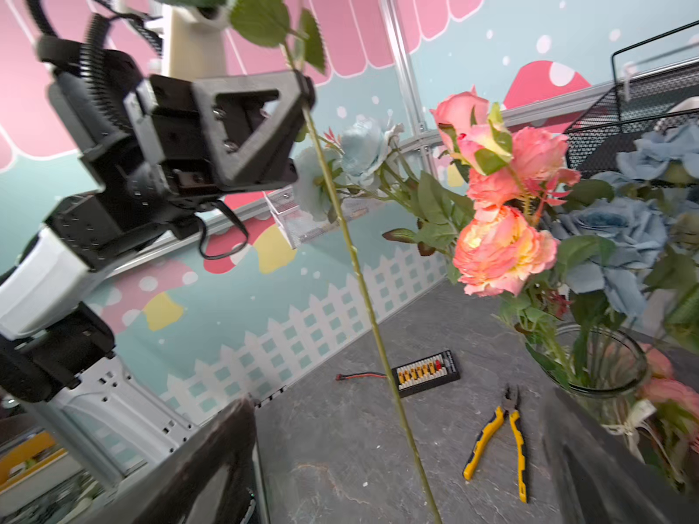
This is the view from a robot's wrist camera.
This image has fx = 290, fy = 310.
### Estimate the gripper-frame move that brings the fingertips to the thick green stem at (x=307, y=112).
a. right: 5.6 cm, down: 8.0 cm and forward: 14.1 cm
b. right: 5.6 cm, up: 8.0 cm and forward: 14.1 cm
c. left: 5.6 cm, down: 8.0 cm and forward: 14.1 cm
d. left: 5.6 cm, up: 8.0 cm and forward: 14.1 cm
d. left: 5.6 cm, up: 8.0 cm and forward: 14.1 cm

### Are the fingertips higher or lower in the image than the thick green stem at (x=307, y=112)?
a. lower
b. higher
a. lower

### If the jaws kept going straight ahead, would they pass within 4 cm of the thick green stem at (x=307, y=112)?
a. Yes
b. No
b. No

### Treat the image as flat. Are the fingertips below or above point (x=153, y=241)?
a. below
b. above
a. below

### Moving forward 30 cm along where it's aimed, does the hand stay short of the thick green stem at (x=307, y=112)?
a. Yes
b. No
b. No

